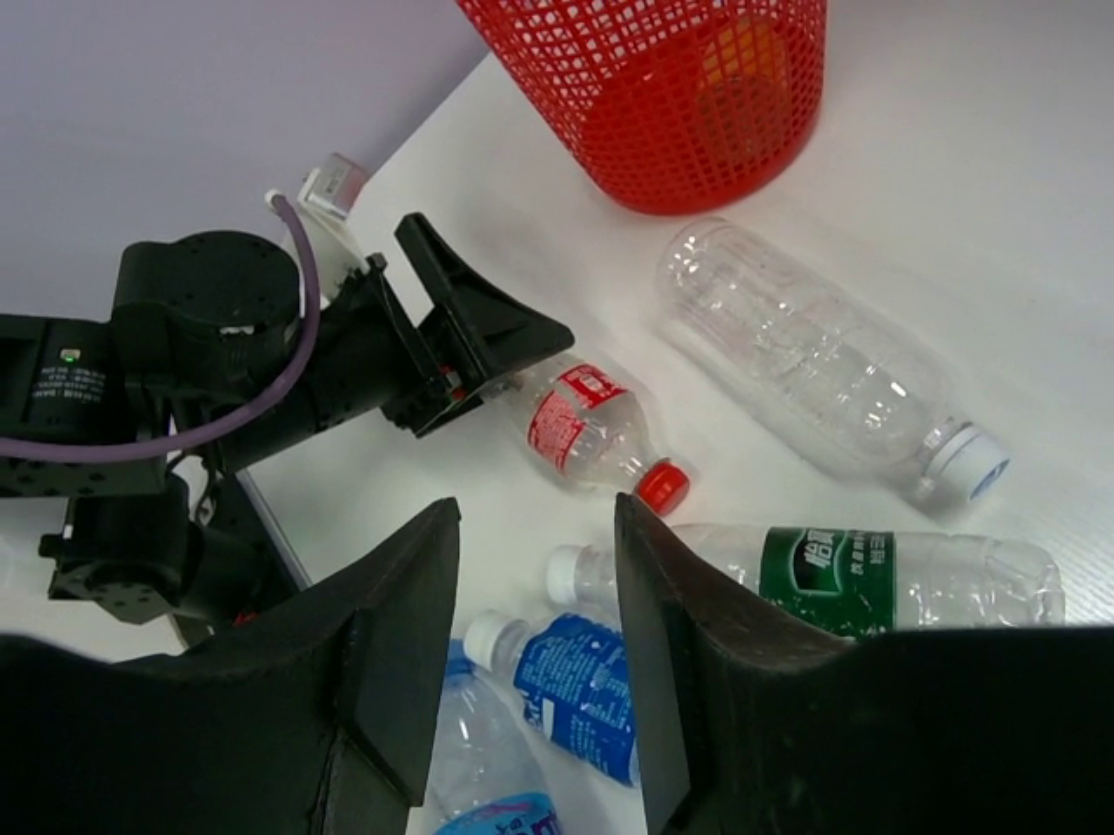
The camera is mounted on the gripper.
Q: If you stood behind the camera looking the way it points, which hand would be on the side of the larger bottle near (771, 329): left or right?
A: Right.
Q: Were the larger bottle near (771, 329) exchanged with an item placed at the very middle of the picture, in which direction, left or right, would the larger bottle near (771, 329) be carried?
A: Left.
